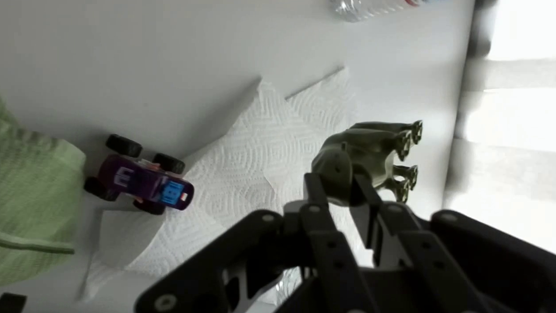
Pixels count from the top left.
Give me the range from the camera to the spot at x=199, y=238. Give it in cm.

The spot at x=199, y=238 sits about 30.2 cm away.

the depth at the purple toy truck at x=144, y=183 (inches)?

That's 10.1 in.

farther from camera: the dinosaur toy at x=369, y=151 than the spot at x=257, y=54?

No.

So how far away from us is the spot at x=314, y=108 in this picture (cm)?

Its depth is about 38.5 cm.

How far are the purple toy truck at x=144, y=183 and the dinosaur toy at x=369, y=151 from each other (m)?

About 0.179 m.

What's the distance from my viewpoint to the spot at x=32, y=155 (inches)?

Roughly 8.0 in.

